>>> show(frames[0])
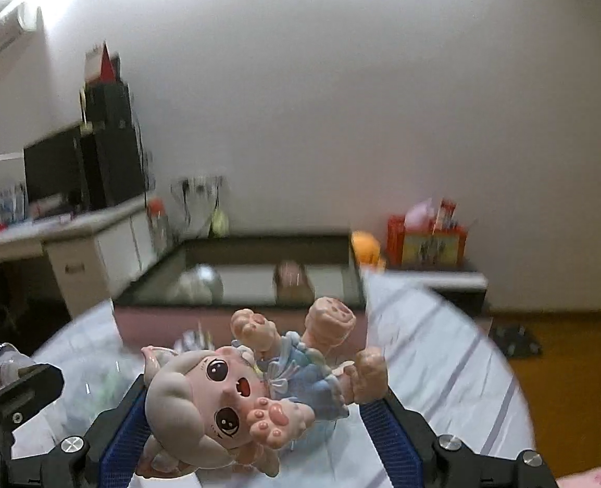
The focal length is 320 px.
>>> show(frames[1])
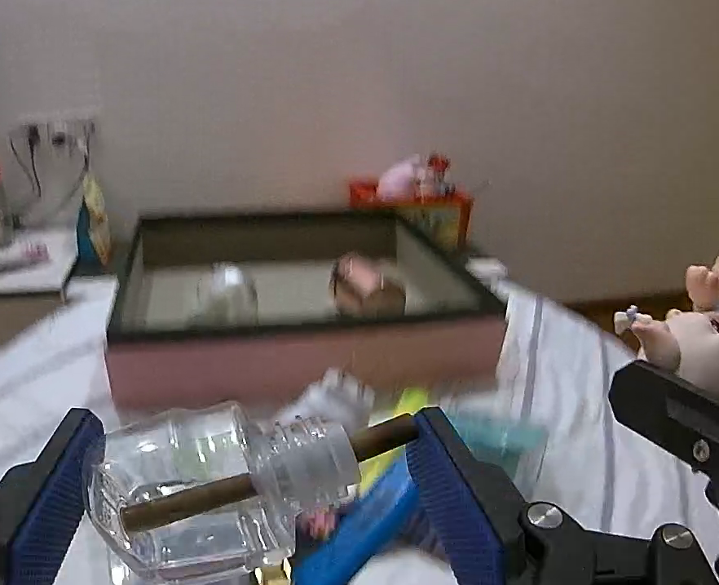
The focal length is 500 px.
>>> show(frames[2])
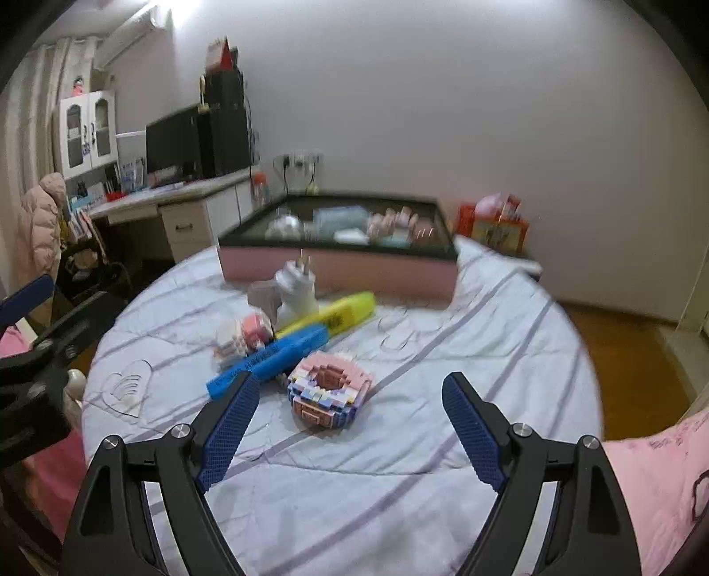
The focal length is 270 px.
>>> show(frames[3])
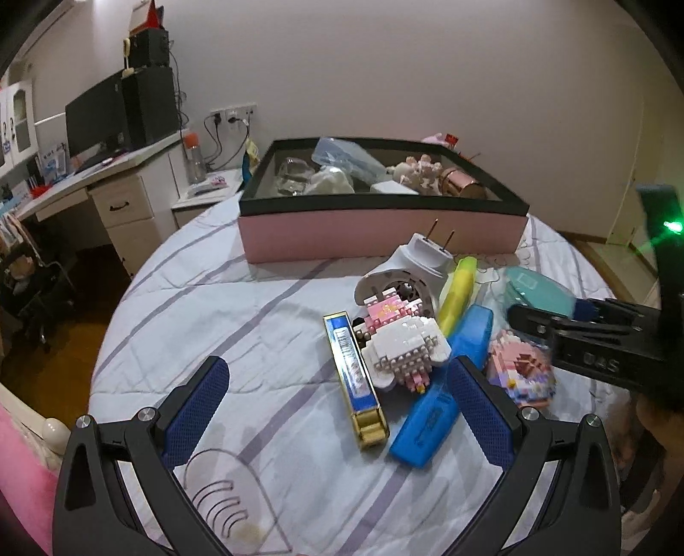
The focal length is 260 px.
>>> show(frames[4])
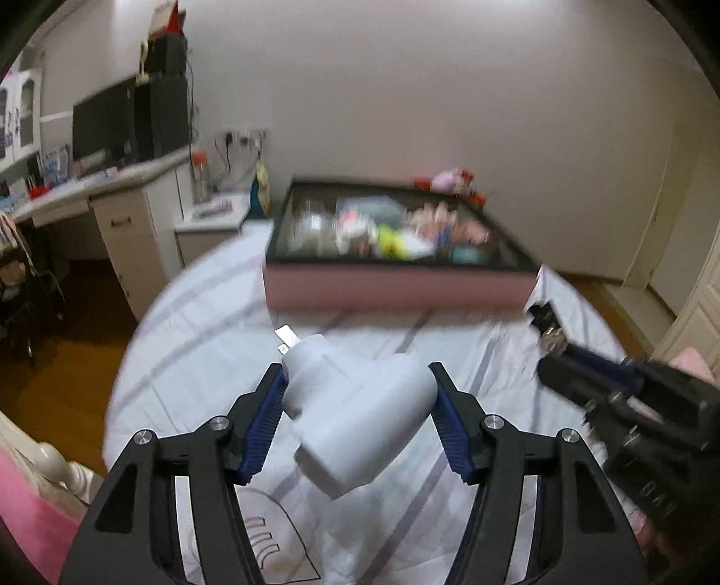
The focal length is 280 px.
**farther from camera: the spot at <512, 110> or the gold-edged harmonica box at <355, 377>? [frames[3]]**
the spot at <512, 110>

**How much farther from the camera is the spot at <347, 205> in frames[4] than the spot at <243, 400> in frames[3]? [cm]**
24 cm

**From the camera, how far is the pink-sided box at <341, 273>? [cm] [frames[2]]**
~29 cm

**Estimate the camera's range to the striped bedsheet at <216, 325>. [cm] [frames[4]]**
~22 cm

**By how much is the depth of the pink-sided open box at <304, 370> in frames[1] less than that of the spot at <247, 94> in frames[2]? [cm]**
78 cm

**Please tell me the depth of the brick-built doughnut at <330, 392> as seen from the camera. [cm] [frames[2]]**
~16 cm

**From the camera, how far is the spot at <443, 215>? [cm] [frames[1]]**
~142 cm

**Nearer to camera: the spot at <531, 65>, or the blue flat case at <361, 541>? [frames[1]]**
the blue flat case at <361, 541>

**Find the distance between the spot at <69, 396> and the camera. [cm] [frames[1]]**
~29 cm

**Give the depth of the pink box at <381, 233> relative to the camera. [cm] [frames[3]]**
~21 cm

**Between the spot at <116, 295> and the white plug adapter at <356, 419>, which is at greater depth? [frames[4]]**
the spot at <116, 295>

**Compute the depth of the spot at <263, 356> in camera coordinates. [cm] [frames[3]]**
~15 cm

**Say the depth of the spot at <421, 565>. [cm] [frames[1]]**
~20 cm

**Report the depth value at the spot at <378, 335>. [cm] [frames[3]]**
~13 cm

